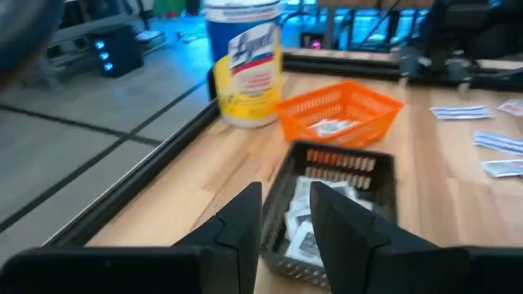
In image terms, the vertical direction the orange basket at (344, 101) must move to reach the black basket at (329, 162) is down.
To align with the gripper, the orange basket at (344, 101) must be shifted in the image frame to the left.
From the jaws, the black basket at (329, 162) is off to the right as seen in the photo.
